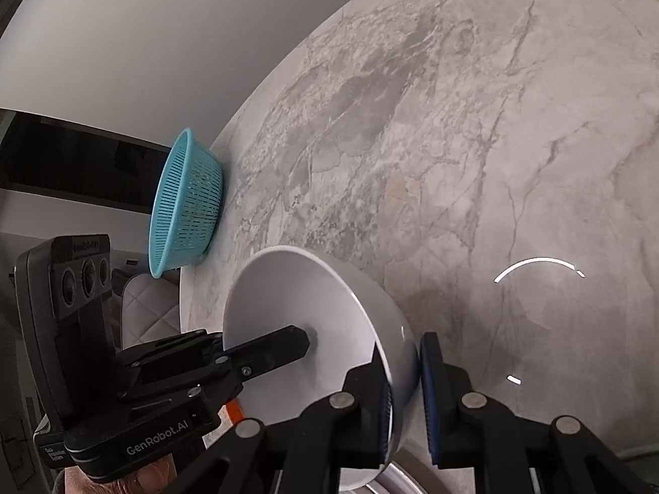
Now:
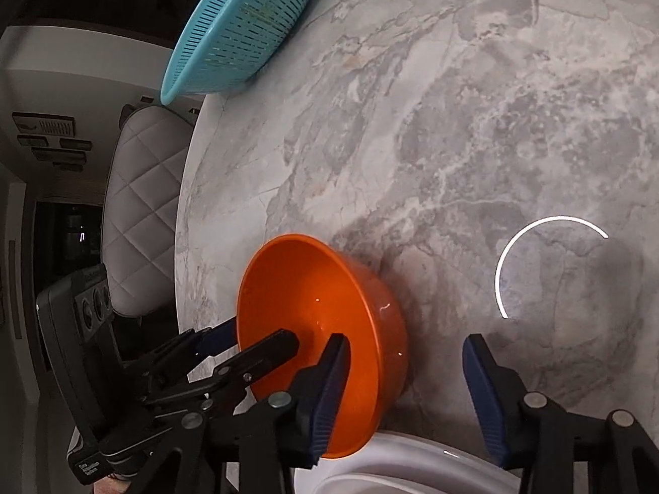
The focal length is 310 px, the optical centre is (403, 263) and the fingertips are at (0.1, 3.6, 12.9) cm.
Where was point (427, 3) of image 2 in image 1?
[271, 189]
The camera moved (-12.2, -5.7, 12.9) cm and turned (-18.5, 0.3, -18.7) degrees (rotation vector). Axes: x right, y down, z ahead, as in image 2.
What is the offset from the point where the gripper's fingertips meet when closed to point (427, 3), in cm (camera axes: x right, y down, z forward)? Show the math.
Same point in image 1: (271, 189)
Lens distortion: too large to triangulate
Depth by eye: about 15.3 cm
Right of the camera: about 1.6 cm
Down from the camera: about -17.4 cm
From the fingertips = (right, down, depth) - fingertips = (1.6, -17.4, 15.3) - (0.1, 3.6, 12.9) = (1.5, -21.0, 2.4) cm
Between the fingers? no
